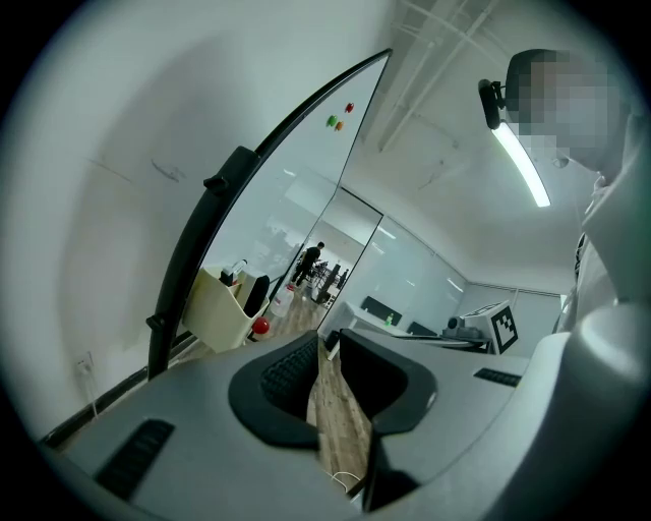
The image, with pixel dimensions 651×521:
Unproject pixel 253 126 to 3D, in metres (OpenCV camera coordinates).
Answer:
(-0.087, -0.158, 0.141)

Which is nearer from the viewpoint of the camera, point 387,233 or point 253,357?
point 253,357

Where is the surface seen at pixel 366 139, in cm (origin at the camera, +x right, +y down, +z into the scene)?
(74.2, -219.0, 239.5)

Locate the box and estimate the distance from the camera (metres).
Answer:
(220, 304), 0.189 metres

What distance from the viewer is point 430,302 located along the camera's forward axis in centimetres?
262.6

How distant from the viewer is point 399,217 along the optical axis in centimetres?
260.2

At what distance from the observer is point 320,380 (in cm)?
144.5

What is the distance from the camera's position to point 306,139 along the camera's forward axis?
26.8 cm

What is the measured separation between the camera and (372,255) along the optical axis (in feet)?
8.339

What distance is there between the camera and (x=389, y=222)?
2561 mm

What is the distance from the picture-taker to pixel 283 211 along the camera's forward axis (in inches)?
16.27

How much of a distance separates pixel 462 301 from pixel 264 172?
13.587 ft

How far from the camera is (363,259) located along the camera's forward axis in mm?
2534

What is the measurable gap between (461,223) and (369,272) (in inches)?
94.02

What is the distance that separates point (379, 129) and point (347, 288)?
2.746 meters

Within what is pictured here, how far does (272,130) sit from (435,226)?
11.116 feet

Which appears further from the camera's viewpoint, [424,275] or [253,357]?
[424,275]

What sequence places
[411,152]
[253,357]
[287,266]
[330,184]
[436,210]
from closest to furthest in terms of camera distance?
[253,357]
[330,184]
[287,266]
[411,152]
[436,210]
